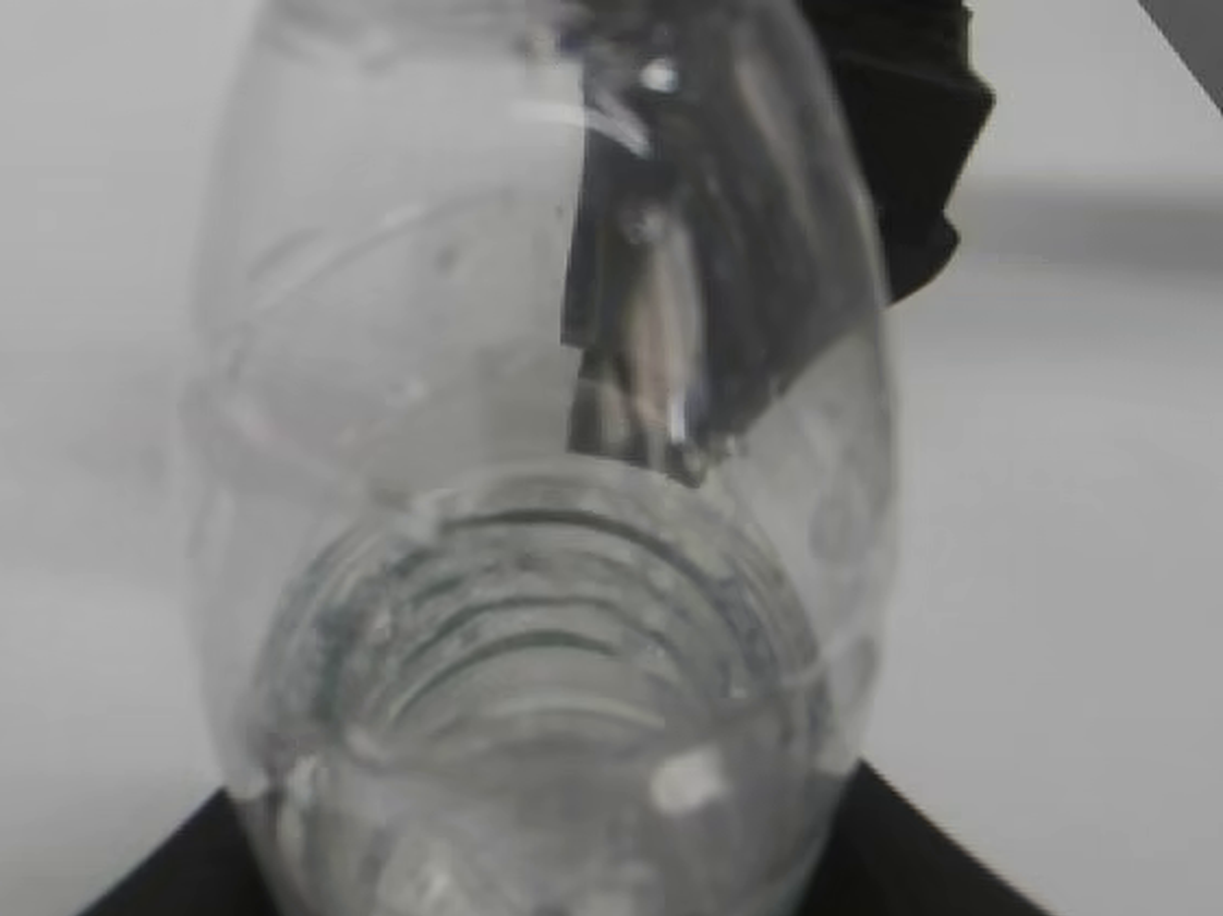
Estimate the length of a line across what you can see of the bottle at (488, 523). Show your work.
Physical span ~ 15.3 cm
Opposite edges: (190, 523), (892, 523)
Span in the image = 892 - 190 = 702 px
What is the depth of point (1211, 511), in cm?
23.1
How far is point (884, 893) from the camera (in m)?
0.084
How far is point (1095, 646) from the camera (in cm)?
20.4
